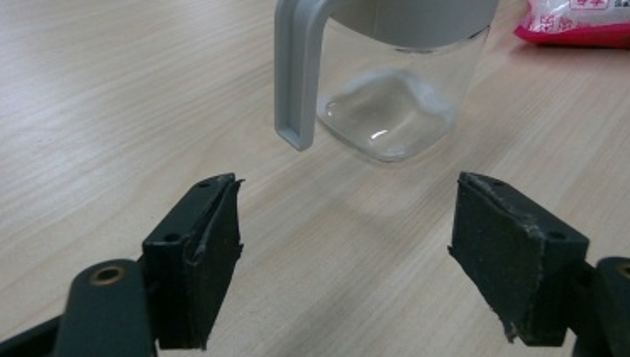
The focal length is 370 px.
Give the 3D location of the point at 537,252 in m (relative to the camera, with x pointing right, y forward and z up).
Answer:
(0.041, 0.067, -0.014)

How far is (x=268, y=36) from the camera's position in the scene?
0.287 meters

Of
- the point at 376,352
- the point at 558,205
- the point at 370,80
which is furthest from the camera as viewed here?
the point at 370,80

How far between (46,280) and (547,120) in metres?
0.269

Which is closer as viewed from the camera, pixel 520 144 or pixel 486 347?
pixel 486 347

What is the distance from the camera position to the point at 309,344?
13.0 cm

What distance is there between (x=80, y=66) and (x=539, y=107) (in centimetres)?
30.9

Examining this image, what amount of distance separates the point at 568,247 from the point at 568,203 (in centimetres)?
13.4

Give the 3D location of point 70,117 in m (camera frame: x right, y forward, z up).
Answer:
(-0.144, 0.214, 0.036)

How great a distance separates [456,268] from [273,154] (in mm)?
104

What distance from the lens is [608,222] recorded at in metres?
0.168

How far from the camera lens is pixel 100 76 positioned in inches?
9.64

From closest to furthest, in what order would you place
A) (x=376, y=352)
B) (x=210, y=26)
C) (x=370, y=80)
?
(x=376, y=352) < (x=370, y=80) < (x=210, y=26)

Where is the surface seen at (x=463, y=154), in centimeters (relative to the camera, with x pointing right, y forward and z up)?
(8.0, 19.7, 1.3)

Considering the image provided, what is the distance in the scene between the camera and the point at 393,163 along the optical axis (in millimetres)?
192

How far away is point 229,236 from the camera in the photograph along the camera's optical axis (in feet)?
0.297

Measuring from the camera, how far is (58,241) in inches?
6.17

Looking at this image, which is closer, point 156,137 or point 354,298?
point 354,298

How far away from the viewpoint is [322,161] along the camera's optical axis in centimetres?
19.3

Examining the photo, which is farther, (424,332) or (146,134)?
(146,134)

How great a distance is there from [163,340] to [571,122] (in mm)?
247

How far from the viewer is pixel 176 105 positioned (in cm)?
22.4

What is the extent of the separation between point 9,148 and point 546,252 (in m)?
0.246
